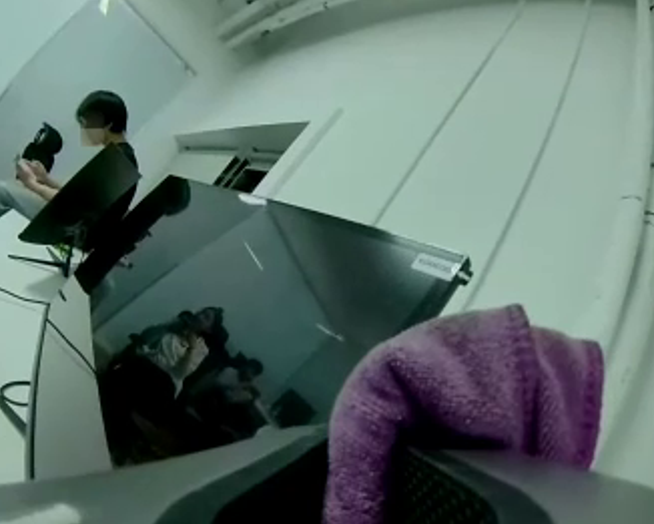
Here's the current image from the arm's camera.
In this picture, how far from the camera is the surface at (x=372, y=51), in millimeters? 1406 mm, roughly.
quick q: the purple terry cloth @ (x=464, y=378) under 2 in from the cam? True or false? False.
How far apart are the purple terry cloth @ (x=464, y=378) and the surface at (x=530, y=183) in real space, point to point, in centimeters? Looks like 66.0 cm.
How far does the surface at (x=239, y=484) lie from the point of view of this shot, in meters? About 0.061 m.
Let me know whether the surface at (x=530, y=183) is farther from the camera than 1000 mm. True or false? False.
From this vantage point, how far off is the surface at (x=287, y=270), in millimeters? Somewhere near 197 mm.
